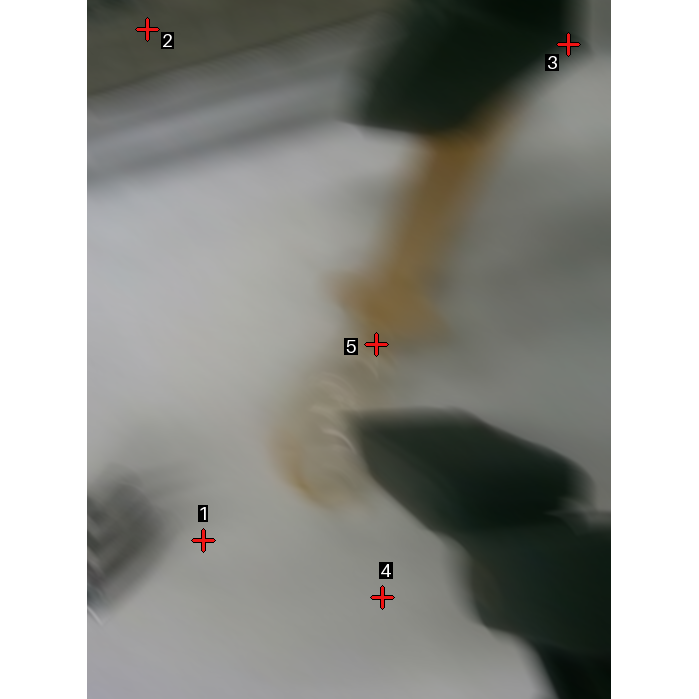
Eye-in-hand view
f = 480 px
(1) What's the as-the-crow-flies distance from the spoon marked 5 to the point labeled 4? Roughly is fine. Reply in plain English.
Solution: Straight-line distance, the spoon marked 5 to the point labeled 4: 0.06 metres.
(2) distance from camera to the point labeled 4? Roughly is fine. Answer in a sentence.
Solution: Looking through the camera, the point labeled 4 is about 0.12 metres away.
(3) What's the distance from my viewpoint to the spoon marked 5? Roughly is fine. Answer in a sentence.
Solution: The spoon marked 5 appears at a camera distance of 0.12 metres.
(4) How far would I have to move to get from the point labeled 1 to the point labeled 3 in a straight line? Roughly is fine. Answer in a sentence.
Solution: The actual distance between the point labeled 1 and the point labeled 3 is close to 0.13 metres.
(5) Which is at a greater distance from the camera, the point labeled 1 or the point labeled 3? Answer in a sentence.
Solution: As for the point labeled 1 and the point labeled 3, the farther away is the point labeled 1.
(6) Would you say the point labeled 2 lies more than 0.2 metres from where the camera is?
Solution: no
